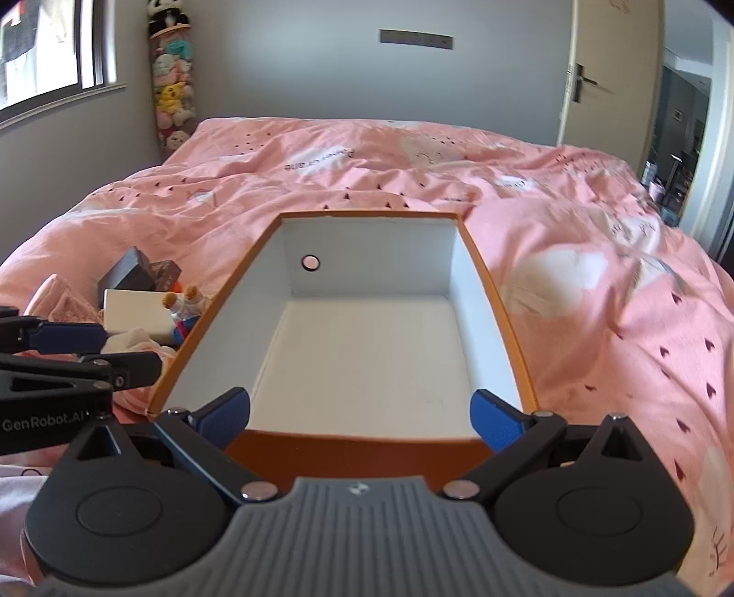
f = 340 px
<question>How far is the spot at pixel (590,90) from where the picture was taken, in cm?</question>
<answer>138.8 centimetres</answer>
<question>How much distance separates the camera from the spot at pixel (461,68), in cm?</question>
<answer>155.9 centimetres</answer>
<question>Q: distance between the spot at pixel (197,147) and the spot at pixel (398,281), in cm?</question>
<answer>92.6 centimetres</answer>
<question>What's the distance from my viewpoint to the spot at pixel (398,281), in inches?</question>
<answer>16.9 inches</answer>
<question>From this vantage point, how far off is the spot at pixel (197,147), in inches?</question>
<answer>37.4 inches</answer>
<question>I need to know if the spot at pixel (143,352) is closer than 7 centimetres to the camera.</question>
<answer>no</answer>
